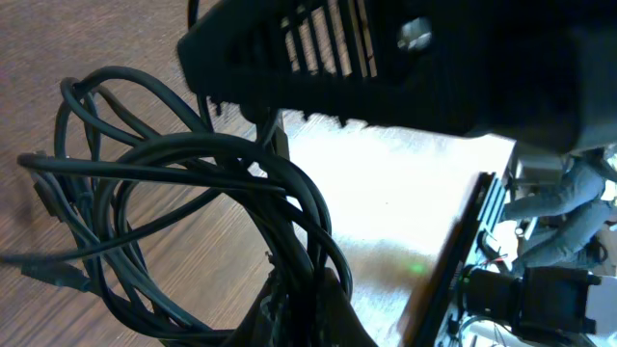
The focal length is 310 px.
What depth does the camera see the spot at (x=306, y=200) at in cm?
9.1 centimeters
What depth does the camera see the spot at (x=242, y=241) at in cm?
26.4 centimeters
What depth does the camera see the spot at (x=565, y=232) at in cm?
211.0 centimeters
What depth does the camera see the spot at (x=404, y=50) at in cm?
7.1 centimeters
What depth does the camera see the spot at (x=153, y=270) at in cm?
22.2 centimeters
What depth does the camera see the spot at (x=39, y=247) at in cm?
18.5 centimeters
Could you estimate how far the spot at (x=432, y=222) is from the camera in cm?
43.2 centimeters
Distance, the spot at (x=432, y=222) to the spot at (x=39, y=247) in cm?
41.4 centimeters
